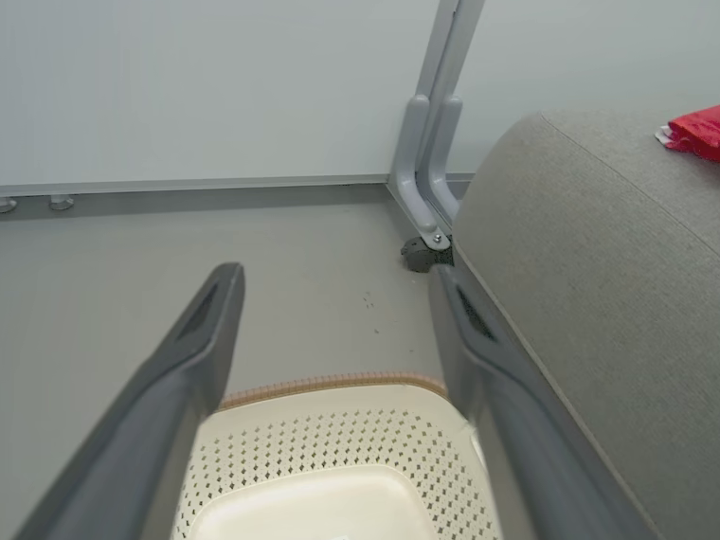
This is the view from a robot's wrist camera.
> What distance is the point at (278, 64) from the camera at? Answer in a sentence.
The point at (278, 64) has a depth from the camera of 26.3 inches.
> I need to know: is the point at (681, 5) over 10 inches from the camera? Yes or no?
yes
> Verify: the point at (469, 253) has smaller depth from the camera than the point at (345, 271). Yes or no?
yes
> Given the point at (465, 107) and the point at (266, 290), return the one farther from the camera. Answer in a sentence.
Looking at the point at (465, 107) and the point at (266, 290), the one further back is the point at (465, 107).
